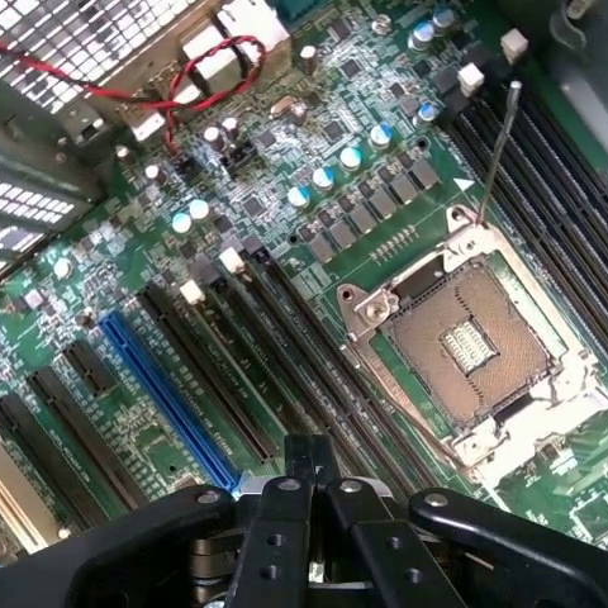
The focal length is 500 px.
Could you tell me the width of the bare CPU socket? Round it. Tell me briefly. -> Maybe 2 inches.
